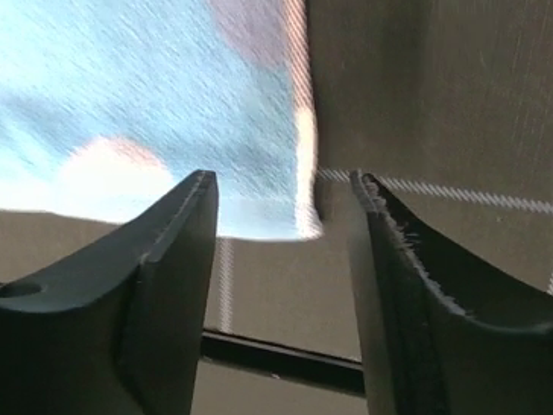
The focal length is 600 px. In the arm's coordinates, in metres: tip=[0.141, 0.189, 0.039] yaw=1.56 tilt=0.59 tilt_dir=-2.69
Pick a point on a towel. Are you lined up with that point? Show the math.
Towel: pixel (53, 8)
Spot straight below the gripper: (312, 145)
Offset right in the image ≈ -0.082 m
Offset up in the image ≈ 0.037 m
Image right, in the arm's axes = (cos(yaw), sin(yaw)) = (cos(1.56), sin(1.56)) = (0.011, 1.000)
Image up, in the arm's axes = (-sin(yaw), cos(yaw)) = (-1.000, 0.011)
Move = offset right * image right + offset up * image up = -0.082 * (0.011, 1.000) + 0.037 * (-1.000, 0.011) = (-0.038, -0.082) m
Goal = tip + move = (0.141, 0.189) + (-0.038, -0.082) = (0.103, 0.107) m
Length of the move = sqrt((-0.038)^2 + (-0.082)^2) = 0.090 m
Lined up (within 0.02 m)? 0.090 >= 0.02, so no
